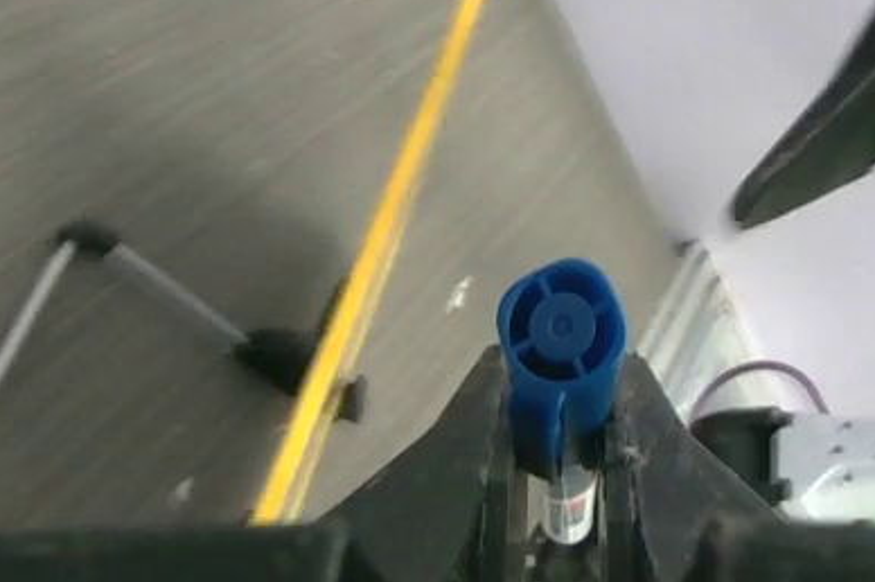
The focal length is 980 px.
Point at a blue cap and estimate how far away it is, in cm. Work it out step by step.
Position in the image: (562, 319)
Endpoints: (507, 369), (622, 357)
Apparent span = sqrt((622 - 507)**2 + (369 - 357)**2) = 116 px
Physical span ~ 1.3 cm
Distance = focal length * physical span / apparent span = 980 * 1.3 / 116 = 11.0 cm
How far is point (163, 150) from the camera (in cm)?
45.7
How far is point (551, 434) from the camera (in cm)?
10.3
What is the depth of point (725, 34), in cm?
81.0
